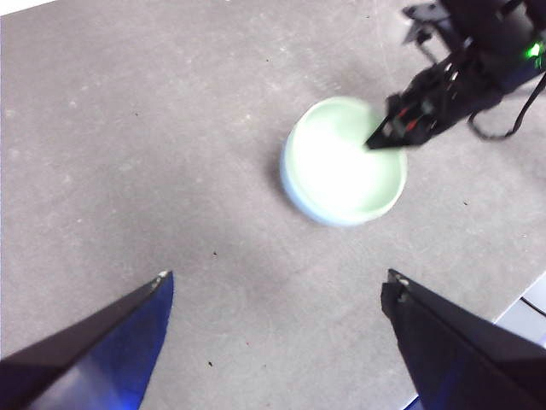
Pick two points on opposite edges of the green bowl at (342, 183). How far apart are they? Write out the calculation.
Real span ≈ 14.8 cm
Opposite edges: (304, 116), (378, 217)
Span in the image = √((378 - 304)² + (217 - 116)²) = 125 px
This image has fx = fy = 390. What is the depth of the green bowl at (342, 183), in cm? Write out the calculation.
Depth = focal length · real span / span in the image = 390 · 14.8 / 125 = 46.2 cm
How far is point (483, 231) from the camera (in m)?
0.528
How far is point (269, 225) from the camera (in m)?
0.496
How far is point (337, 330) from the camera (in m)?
0.441
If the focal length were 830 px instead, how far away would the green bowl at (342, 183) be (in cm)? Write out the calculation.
Depth = focal length · real span / span in the image = 830 · 14.8 / 125 = 98.3 cm
